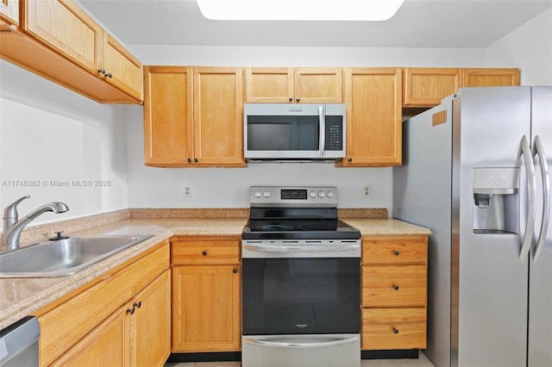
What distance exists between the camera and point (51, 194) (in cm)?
173

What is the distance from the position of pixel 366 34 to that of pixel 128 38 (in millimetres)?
1911

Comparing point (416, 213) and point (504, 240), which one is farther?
point (416, 213)

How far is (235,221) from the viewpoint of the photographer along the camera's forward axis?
231 centimetres

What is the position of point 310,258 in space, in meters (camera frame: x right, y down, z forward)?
(0.23, 0.49, 1.92)

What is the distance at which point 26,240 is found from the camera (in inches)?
59.2

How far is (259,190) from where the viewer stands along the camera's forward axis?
2.50 metres

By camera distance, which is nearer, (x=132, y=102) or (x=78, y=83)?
(x=78, y=83)

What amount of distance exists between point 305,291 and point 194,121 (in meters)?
1.46

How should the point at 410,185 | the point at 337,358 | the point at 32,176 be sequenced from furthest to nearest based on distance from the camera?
the point at 410,185 → the point at 337,358 → the point at 32,176

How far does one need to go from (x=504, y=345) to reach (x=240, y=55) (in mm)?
2718

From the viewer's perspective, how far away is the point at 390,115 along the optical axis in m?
2.27

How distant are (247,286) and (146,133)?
1345 mm

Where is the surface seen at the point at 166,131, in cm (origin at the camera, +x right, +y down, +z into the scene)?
(-82, -39, 224)

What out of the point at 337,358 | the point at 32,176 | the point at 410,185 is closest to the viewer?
the point at 32,176

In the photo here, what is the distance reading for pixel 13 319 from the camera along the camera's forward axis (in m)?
0.74

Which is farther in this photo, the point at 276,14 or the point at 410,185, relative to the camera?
the point at 410,185

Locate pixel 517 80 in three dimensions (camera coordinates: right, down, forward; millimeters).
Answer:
(1859, -792, 2277)

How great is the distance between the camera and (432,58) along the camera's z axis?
102 inches

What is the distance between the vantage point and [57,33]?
1319 millimetres

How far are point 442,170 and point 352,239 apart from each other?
0.71 metres

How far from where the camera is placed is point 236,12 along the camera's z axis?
1.68 m

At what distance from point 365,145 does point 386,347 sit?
1.42m
